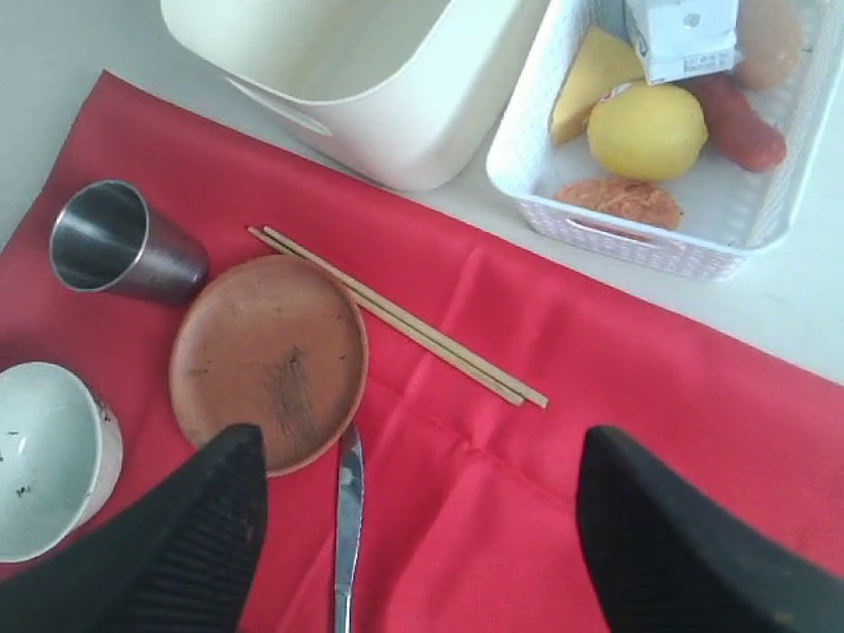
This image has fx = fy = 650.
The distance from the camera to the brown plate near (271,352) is 45 cm.
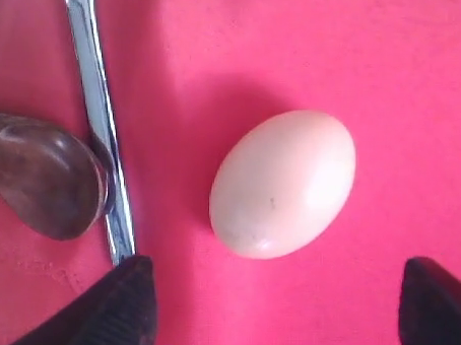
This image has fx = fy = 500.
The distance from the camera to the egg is 16 cm.
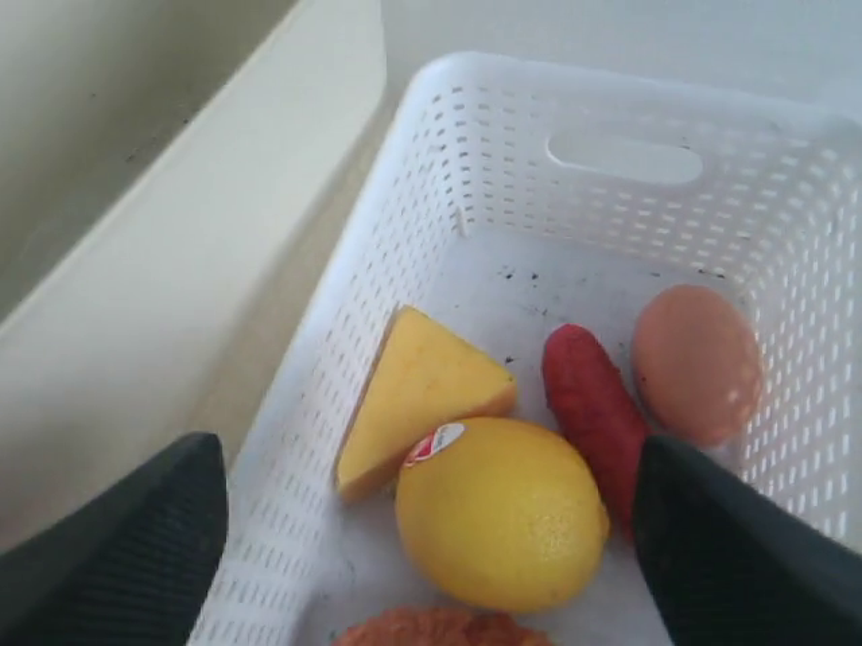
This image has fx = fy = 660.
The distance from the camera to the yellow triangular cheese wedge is 23 cm.
